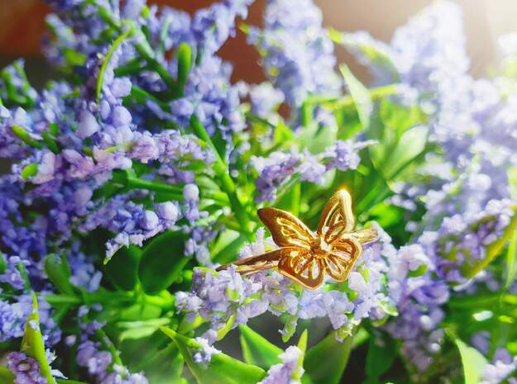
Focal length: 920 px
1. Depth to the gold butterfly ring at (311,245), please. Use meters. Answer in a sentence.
From where the picture was taken, the gold butterfly ring at (311,245) is about 0.11m away.
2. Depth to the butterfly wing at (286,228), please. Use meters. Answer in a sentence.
From where the picture was taken, the butterfly wing at (286,228) is about 0.11m away.
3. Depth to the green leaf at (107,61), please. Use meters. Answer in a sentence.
From where the picture was taken, the green leaf at (107,61) is about 0.11m away.
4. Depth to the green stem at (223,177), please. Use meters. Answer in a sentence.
From where the picture was taken, the green stem at (223,177) is about 0.12m away.
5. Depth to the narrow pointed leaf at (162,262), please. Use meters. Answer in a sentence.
From where the picture was taken, the narrow pointed leaf at (162,262) is about 0.13m away.
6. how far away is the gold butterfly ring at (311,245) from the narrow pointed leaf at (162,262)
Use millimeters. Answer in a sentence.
The distance from the narrow pointed leaf at (162,262) to the gold butterfly ring at (311,245) is 26mm.
